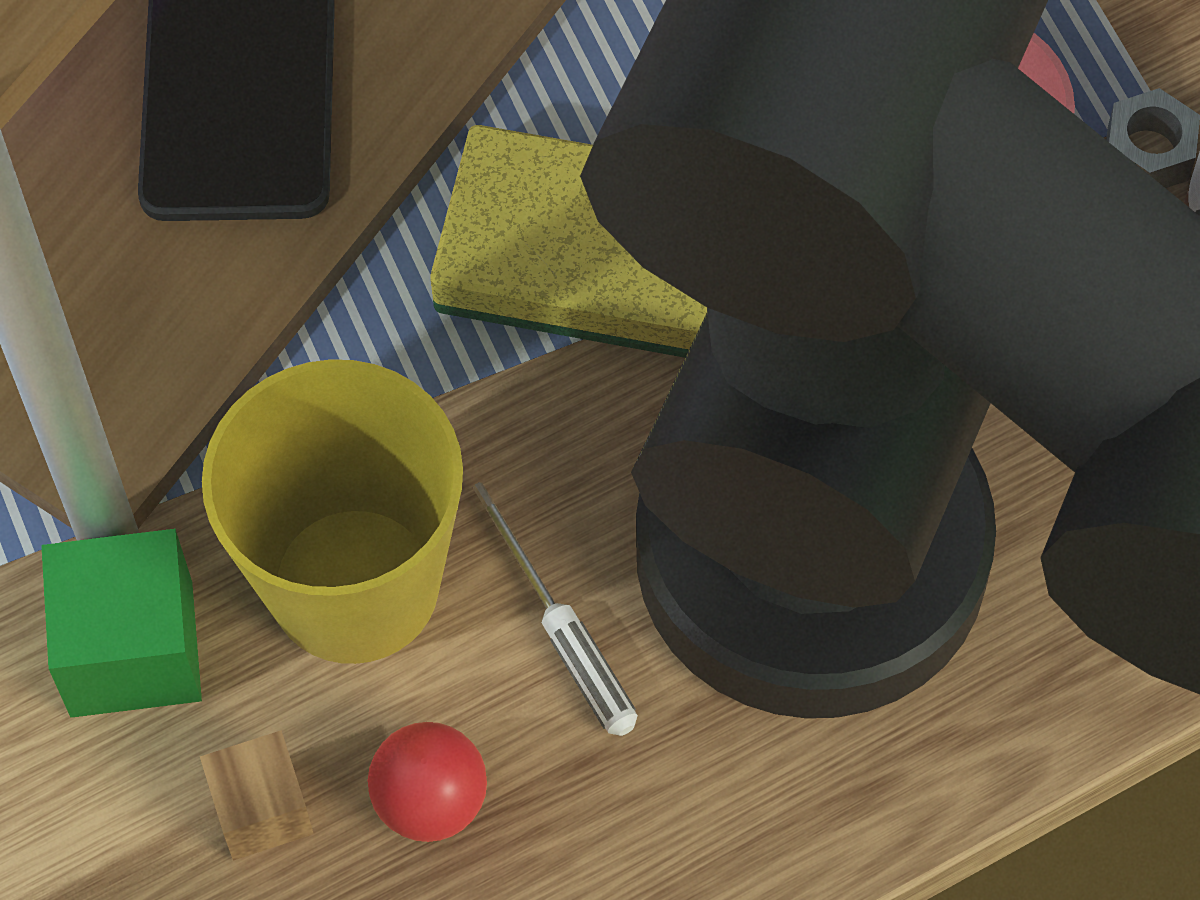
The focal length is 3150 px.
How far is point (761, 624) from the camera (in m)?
1.061
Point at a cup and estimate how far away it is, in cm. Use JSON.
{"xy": [337, 503], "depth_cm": 110.9}
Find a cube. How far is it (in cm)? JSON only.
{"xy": [256, 795], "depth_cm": 104.3}
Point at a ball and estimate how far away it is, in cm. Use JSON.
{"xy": [427, 781], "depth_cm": 103.4}
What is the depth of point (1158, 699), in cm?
108.5
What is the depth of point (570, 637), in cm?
108.4
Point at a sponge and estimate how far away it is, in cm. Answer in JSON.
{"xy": [547, 251], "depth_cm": 113.5}
